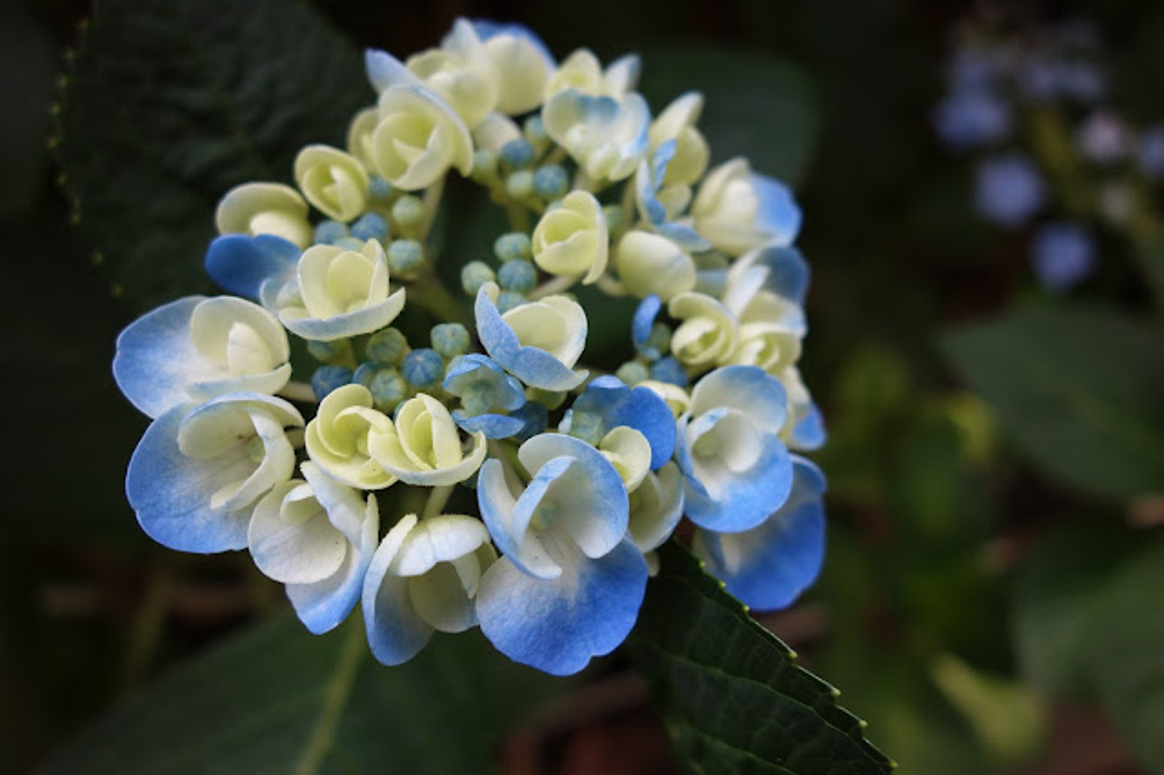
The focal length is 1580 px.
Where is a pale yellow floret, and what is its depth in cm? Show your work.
Location: (426, 444)
Edge pixels: (373, 432), (482, 461)
Apparent span = √((482 - 373)² + (461 - 432)²) = 113 px
Physical span ≈ 1.4 cm
Depth = focal length · physical span / apparent span = 1580 · 1.4 / 113 = 19.6 cm
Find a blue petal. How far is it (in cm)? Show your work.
Location: (562, 608)
Edge pixels: (481, 628), (644, 588)
Apparent span = √((644 - 481)² + (628 - 588)²) = 168 px
Physical span ≈ 2.2 cm
Depth = focal length · physical span / apparent span = 1580 · 2.2 / 168 = 20.7 cm
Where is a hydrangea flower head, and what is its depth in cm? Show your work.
Location: (490, 364)
Edge pixels: (151, 424), (801, 310)
Apparent span = √((801 - 151)² + (424 - 310)²) = 660 px
Physical span ≈ 8.9 cm
Depth = focal length · physical span / apparent span = 1580 · 8.9 / 660 = 21.3 cm
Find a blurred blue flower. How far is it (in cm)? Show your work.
Location: (1008, 188)
Edge pixels: (1004, 155), (1012, 224)
Apparent span = √((1012 - 1004)² + (224 - 155)²) = 69 px
Physical span ≈ 1.9 cm
Depth = focal length · physical span / apparent span = 1580 · 1.9 / 69 = 43.5 cm
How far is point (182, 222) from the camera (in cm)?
25.9
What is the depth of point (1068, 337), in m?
0.377
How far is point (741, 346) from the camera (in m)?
0.223
